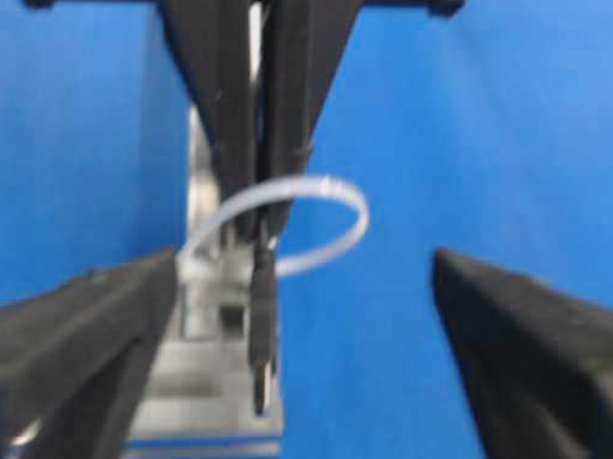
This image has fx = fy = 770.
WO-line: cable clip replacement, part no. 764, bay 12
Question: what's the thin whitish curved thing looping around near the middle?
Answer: a piece of cable or tubing

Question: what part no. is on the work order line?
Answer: 764

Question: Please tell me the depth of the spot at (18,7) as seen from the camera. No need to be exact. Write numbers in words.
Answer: Thirty-four centimetres.

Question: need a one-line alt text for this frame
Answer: Black gripper parts around a pale looped cable and a light grey block-like fixture, against a blue background.

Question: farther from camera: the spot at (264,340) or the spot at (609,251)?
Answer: The spot at (609,251).

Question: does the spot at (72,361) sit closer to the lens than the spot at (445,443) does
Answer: Yes.

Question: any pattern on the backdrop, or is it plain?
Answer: plain, no obvious pattern

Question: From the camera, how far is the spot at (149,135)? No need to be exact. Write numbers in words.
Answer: Thirty-one centimetres.

